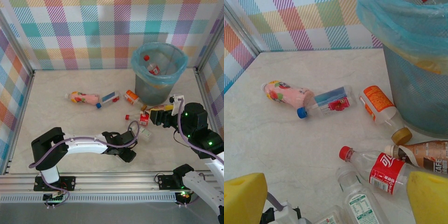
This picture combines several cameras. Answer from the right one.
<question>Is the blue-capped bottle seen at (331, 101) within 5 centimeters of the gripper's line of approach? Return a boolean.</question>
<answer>false</answer>
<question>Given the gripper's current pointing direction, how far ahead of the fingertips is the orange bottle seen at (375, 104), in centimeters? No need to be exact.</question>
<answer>31 centimeters</answer>
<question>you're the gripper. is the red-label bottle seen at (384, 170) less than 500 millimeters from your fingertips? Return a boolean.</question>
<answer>true</answer>
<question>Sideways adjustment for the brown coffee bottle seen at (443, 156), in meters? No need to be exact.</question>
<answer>right 0.18 meters</answer>
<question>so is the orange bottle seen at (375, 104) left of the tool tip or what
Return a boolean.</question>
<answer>false</answer>
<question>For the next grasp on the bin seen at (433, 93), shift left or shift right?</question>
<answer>right</answer>
